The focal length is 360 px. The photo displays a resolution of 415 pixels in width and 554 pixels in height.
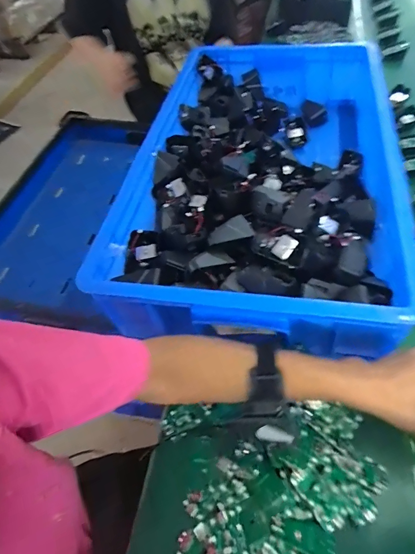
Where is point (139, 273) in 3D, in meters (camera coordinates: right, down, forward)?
(-0.088, -0.007, 0.484)

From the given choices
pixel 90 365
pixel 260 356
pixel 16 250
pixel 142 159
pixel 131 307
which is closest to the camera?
pixel 90 365

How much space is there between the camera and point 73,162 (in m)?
1.057

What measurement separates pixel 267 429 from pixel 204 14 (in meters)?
1.138

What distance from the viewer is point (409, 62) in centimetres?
182.2

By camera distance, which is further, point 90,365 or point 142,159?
point 142,159

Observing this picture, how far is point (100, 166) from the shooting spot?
3.449 feet

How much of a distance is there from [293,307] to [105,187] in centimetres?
79.4

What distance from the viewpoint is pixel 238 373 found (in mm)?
366

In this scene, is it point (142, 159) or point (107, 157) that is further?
point (107, 157)

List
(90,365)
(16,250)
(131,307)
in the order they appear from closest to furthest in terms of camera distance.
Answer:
1. (90,365)
2. (131,307)
3. (16,250)

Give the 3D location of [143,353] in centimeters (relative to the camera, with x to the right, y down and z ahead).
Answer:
(-6.1, 7.2, 36.7)

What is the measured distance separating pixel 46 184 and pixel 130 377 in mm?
859

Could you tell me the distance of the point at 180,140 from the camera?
2.103 ft

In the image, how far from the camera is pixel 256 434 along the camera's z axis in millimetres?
380

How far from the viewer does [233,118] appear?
711 mm

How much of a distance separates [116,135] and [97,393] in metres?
0.920

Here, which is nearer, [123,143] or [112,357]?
[112,357]

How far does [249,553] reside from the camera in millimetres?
383

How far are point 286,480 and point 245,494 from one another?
47 mm

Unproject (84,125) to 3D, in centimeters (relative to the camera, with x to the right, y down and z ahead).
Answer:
(-35.9, -44.9, 105.1)

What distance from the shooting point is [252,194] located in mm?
522

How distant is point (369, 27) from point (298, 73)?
2.269ft
